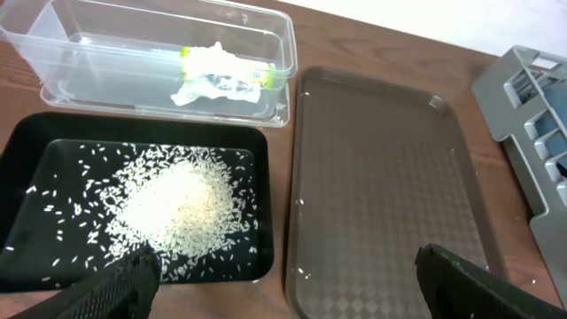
The remaining forward travel before the fingers are even with the brown serving tray at column 386, row 198 is 10.8 inches.
The remaining forward travel before the fingers are even with the black tray at column 44, row 151 is 9.2 inches.
Relative to my fingers, the brown serving tray at column 386, row 198 is on my right.
The arm's lateral step to align the jaws with the black tray at column 44, row 151 is 11.1 inches to the left.
